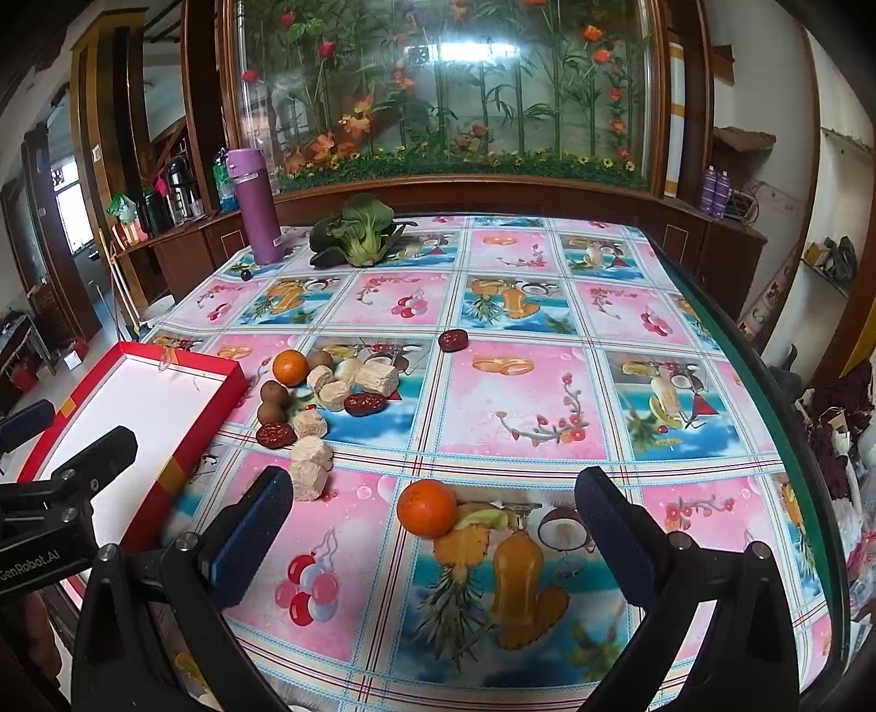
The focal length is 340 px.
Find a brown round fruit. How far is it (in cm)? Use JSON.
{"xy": [275, 394], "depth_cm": 25.7}
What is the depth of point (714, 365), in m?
0.27
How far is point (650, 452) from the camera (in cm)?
21.0
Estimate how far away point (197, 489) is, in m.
0.20
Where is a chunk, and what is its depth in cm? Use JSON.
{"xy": [375, 377], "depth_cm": 25.7}
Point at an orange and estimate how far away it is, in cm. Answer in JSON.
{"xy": [427, 503], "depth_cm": 17.0}
